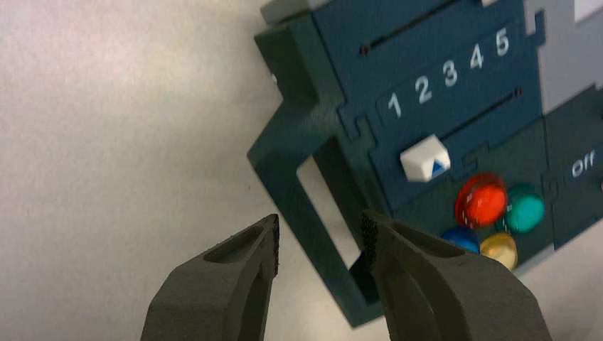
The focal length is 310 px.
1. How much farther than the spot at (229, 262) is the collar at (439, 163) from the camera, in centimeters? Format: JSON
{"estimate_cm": null}
2. What is the direct line distance between the spot at (481, 77) and the spot at (575, 193), in centimeters? Format: JSON
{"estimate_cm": 12.2}
3. Point to any slider. Format: JSON
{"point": [426, 158]}
4. Need depth of the box at (327, 93) from the camera. Give it in centimeters. Format: JSON
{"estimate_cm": 12.4}
